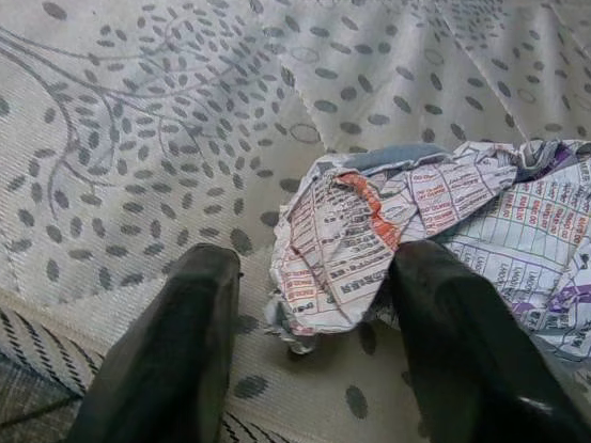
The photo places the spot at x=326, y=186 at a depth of 12 cm.
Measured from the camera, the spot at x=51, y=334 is 9 cm away.
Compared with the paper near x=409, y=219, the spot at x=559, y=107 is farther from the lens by 9 cm.
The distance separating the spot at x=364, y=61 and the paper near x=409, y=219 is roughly 8 cm.
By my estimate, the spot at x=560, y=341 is 10 cm from the camera.
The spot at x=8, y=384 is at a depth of 8 cm.
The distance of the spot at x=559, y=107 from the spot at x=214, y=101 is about 16 cm.
